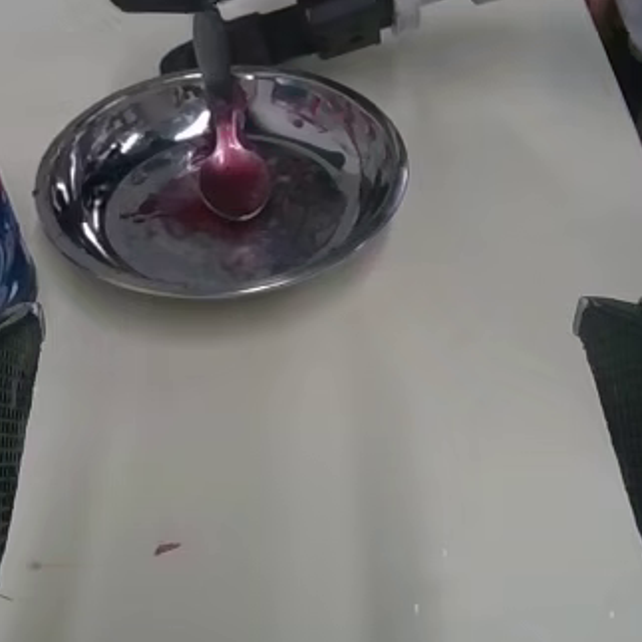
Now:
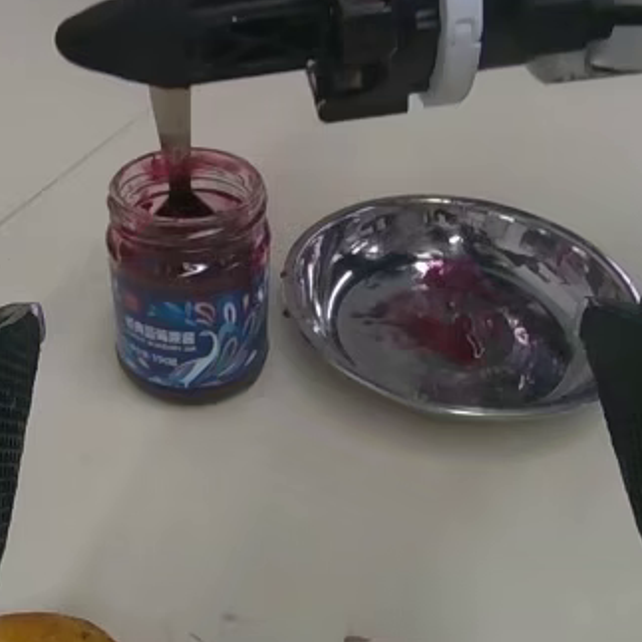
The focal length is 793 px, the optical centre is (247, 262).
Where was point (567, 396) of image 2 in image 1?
[345, 242]
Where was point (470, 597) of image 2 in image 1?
[275, 470]
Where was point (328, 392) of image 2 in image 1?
[109, 303]
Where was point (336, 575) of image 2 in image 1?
[142, 488]
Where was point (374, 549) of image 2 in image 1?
[176, 451]
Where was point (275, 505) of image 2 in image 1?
[69, 436]
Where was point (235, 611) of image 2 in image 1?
[43, 557]
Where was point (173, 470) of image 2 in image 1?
out of view
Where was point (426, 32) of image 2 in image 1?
moved
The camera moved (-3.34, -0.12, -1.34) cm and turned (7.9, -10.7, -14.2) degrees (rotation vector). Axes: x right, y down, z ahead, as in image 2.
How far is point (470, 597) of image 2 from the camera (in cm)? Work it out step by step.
Same point in image 1: (275, 470)
Lens distortion: small
Without the rotation = (275, 470) rotated by (-7.9, 10.7, 14.2) degrees = (359, 616)
Parallax in x = 359 - 470 = -111 px
Pixels from centre = 359 - 247 = 112 px
Depth = (focal length · move right - pixels from centre · move ahead) / parallax = (793 · (-3.34) - 112 · (-1.34)) / (-111) = (-2648.62 - (-150.08)) / (-111) = -2498.54 / (-111) = 22.5 cm
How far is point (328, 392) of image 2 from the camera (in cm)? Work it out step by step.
Same point in image 1: (109, 303)
Lens distortion: small
Without the rotation = (109, 303) rotated by (-7.9, 10.7, 14.2) degrees = (237, 395)
Parallax in x = 237 - 328 = -91 px
Pixels from centre = 237 - 247 = -10 px
Depth = (focal length · move right - pixels from centre · move ahead) / parallax = (793 · (-3.34) - (-10) · (-1.34)) / (-91) = (-2648.62 - 13.4) / (-91) = -2662.02 / (-91) = 29.3 cm
